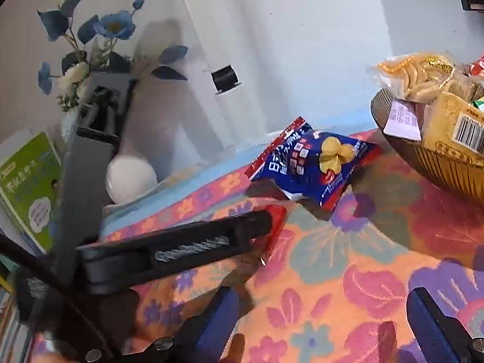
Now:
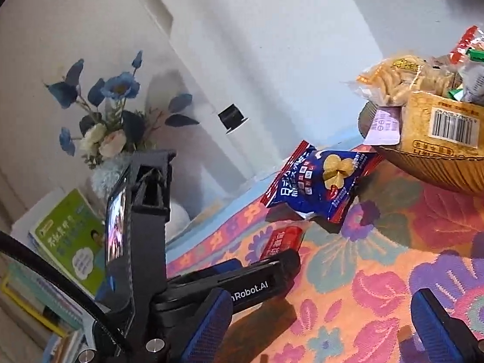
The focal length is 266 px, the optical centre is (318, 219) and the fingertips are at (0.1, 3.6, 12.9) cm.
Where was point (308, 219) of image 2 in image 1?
[294, 201]
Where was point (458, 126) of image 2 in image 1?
[481, 137]
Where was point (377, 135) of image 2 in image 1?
[397, 127]
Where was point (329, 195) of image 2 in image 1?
[324, 179]
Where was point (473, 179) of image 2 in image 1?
out of view
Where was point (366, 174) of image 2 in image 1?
[364, 164]
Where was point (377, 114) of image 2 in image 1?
[394, 105]
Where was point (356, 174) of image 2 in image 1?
[355, 163]
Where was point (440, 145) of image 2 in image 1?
[461, 151]
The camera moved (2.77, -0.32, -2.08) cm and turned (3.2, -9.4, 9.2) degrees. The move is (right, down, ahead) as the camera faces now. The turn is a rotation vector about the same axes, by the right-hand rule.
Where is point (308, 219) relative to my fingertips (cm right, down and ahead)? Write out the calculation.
Match in image 1: (294, 201)
Lens distortion: small
With the camera's turn undone = (294, 201) rotated by (-3.2, 9.4, -9.2) degrees = (336, 216)
Disparity in x = 336 − 308 = 28 px
Pixels from centre = 336 − 318 = 18 px
Depth = (focal length × move right − pixels from centre × move ahead) / disparity = (266 × 2.77 − 18 × (-2.08)) / 28 = (736.82 − (-37.44)) / 28 = 774.26 / 28 = 27.7 cm
Right of the camera = (x − centre x) × depth / focal length = (308 − 318) × 27.7 / 266 = -1.0 cm
Down from the camera = (y − centre y) × depth / focal length = (219 − 219) × 27.7 / 266 = 0.0 cm
From the fingertips = (right, down, depth) − fingertips = (-1.0, 0.0, 27.7) − (0.1, 3.6, 12.9) = (-1.1, -3.6, 14.8) cm
Between the fingers? no
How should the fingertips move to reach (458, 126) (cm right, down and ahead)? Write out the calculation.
Match in image 1: (481, 137)
Lens distortion: too large to triangulate
Estimated depth ≈ 15.0 cm
Right of the camera ≈ 9.2 cm
Down from the camera ≈ -6.1 cm
From the fingertips = (right, down, depth) − fingertips = (9.2, -6.1, 15.0) − (0.1, 3.6, 12.9) = (9.1, -9.7, 2.1) cm
Between the fingers? no
